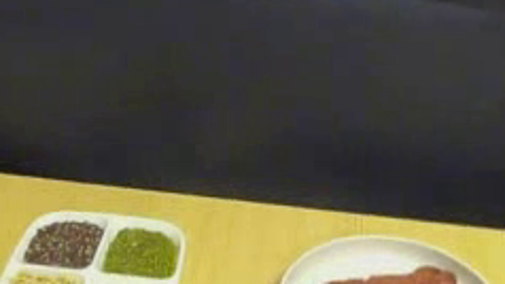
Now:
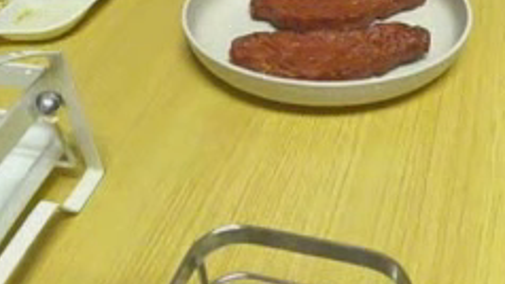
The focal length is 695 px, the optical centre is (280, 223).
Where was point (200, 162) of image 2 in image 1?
out of view
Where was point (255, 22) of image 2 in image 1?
out of view
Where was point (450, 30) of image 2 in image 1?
out of view
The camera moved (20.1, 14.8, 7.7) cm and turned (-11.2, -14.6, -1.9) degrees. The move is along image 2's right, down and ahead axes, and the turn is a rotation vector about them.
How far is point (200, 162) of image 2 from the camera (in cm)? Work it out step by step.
Match in image 1: out of view, so can't triangulate
Estimated depth ~ 39.0 cm
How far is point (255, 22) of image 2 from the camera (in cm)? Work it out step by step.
Match in image 1: out of view, so can't triangulate
Estimated depth ~ 48.4 cm
